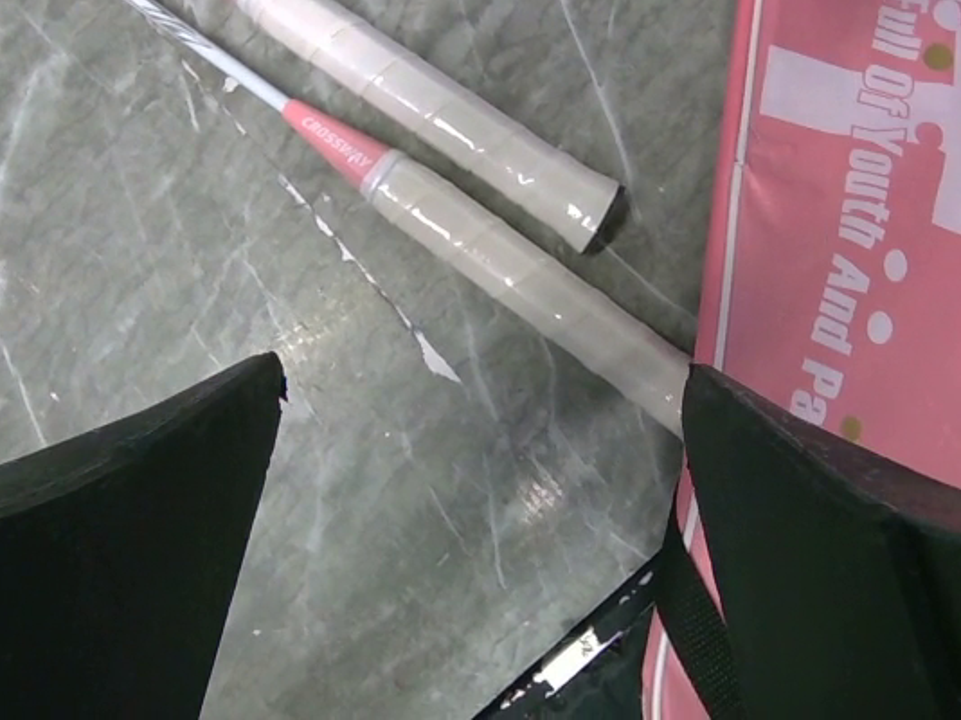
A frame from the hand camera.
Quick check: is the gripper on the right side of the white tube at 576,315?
No
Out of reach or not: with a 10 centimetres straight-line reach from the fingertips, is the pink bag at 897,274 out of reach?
Yes
